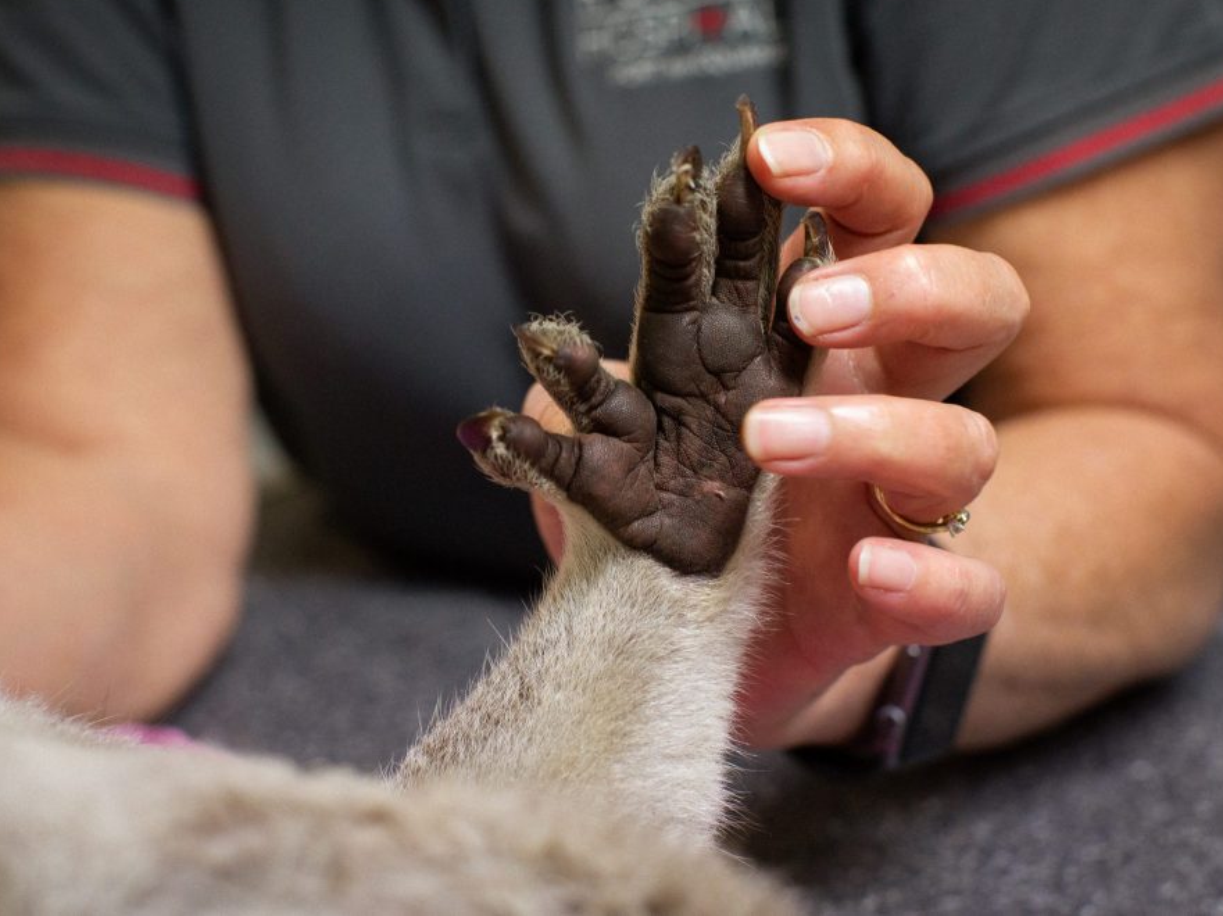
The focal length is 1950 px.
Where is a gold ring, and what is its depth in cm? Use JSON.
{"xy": [919, 526], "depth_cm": 33.7}
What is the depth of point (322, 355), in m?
0.501
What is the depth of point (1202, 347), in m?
0.433
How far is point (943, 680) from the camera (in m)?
0.399
